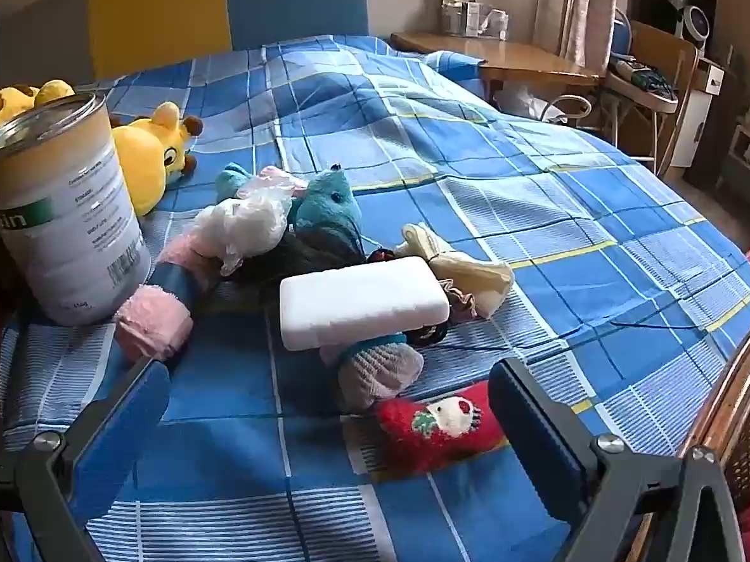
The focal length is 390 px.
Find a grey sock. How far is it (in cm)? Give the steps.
Location: (378, 372)
Opposite edges: (339, 387), (417, 351)
Size in the image = √((417 - 339)² + (387 - 351)²) = 86 px
True size ≈ 5.1 cm
Depth = focal length · true size / size in the image = 390 · 5.1 / 86 = 23.1 cm
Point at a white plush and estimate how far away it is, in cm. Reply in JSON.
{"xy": [245, 222], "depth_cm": 27.4}
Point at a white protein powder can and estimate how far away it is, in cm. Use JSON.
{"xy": [64, 206], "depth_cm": 22.4}
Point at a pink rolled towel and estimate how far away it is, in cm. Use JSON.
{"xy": [151, 317], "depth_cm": 24.2}
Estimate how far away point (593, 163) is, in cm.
48.7
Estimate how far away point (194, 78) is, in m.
0.760
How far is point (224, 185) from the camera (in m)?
0.357
